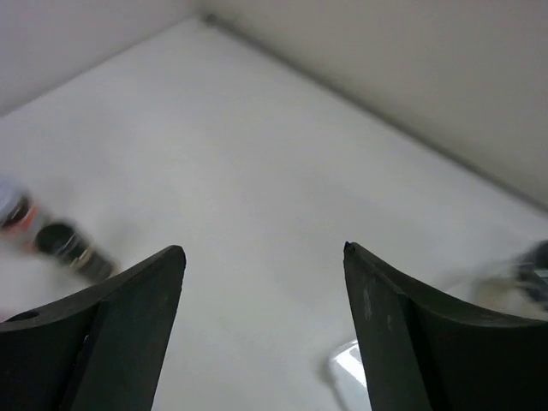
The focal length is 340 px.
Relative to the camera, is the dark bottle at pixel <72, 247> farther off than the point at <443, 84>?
no
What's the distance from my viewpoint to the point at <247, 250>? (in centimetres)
42.2 centimetres
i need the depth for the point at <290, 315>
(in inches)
14.9 inches
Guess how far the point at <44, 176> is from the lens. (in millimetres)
494 millimetres
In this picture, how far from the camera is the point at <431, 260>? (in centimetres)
40.8 centimetres
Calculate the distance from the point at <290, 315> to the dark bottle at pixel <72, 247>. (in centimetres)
23.4 centimetres
